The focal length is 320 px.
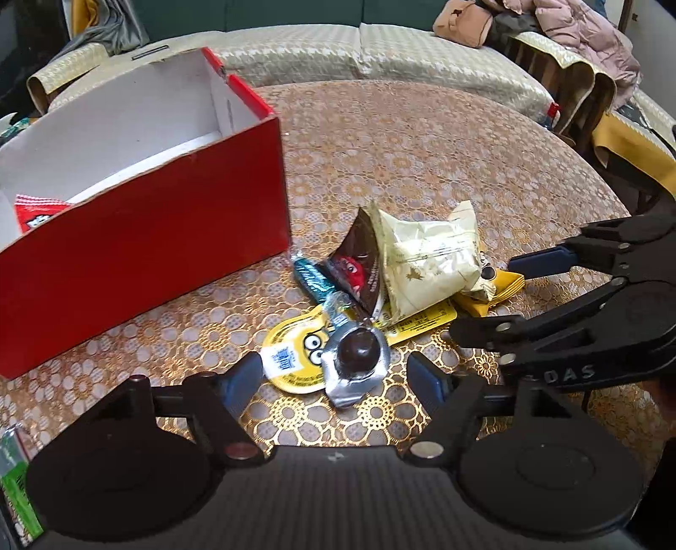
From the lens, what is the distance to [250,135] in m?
0.133

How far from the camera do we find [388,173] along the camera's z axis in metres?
0.283

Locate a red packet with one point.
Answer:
[33,211]

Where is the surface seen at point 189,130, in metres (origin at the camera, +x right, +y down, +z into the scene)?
(-0.160, -0.168, 0.296)

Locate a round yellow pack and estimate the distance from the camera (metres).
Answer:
[287, 360], 0.168 metres

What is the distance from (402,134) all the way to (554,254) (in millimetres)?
232

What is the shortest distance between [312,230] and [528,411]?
19.7cm

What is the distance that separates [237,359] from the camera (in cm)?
17.9

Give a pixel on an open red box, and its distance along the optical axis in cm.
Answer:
[148, 253], 15.2 cm

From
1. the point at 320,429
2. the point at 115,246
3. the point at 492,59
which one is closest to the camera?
the point at 115,246

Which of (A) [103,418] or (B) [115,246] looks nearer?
(A) [103,418]

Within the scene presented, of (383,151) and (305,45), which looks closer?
(383,151)

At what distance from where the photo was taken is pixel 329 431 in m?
0.157

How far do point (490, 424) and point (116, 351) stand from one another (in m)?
0.242

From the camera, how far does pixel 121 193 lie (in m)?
0.113

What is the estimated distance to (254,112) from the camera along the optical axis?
0.502 ft

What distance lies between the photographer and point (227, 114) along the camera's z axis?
0.234 m

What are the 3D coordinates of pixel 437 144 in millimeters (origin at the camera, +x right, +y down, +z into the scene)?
(117, -156, 322)

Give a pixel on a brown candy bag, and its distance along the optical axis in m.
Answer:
(359, 262), 0.176 m

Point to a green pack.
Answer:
(13,478)

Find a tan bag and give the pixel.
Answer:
(460,21)

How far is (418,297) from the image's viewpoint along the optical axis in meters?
0.163

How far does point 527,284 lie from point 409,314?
4.79 inches
